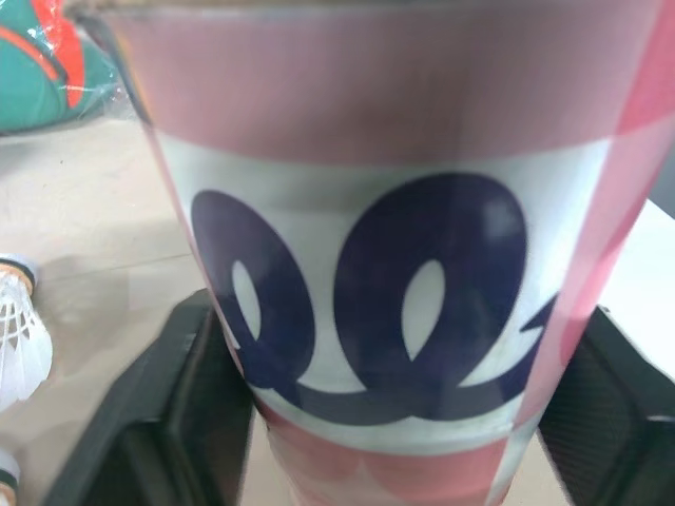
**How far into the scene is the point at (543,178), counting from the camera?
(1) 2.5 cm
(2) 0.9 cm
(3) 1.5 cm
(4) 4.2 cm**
4

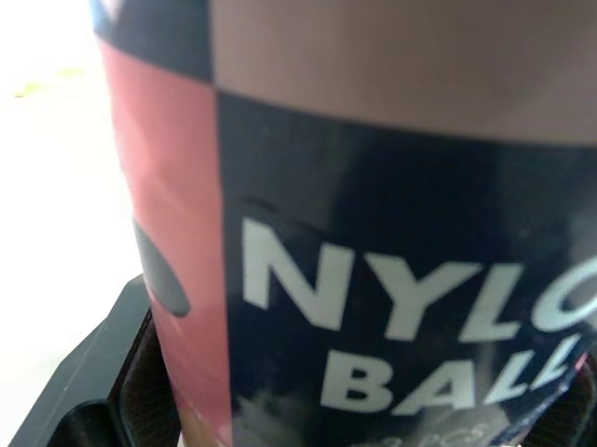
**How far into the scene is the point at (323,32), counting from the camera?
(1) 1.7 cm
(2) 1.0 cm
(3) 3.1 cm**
3

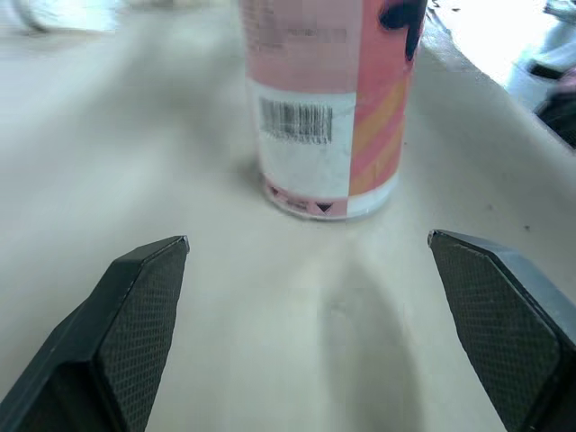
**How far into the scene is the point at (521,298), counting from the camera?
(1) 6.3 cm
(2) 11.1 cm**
1

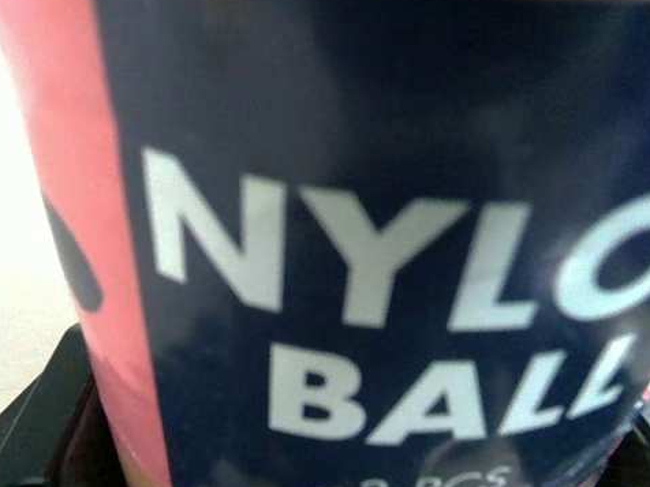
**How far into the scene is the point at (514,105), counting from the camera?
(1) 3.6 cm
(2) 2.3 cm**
1

